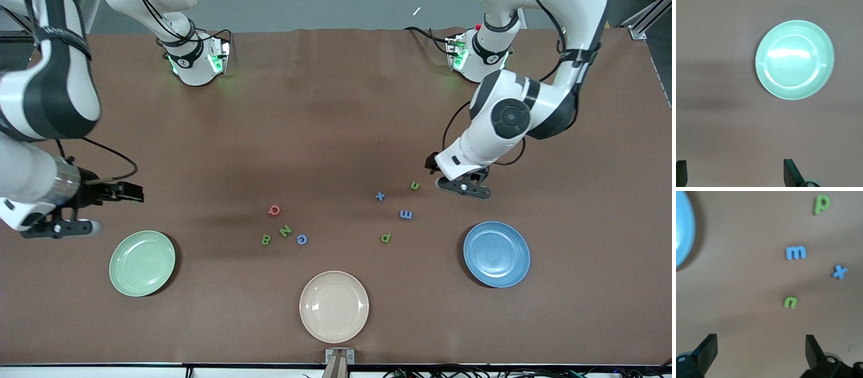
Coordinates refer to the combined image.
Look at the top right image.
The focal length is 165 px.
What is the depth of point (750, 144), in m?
0.51
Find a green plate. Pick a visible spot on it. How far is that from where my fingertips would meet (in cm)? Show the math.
Where the fingertips would meet: pixel (735, 162), depth ≈ 16.4 cm
Green plate: pixel (794, 60), depth ≈ 43.3 cm
Ahead = object depth - fingertip depth = 43.3 - 16.4 = 26.9 cm
Right of the fingertips ≈ 14.0 cm
Down from the fingertips ≈ -17.2 cm
Distance = √(ahead² + right² + down²) = √(26.9² + 14.0² + (-17.2)²) = 34.9 cm
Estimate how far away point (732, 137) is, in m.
0.50
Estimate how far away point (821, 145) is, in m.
0.50
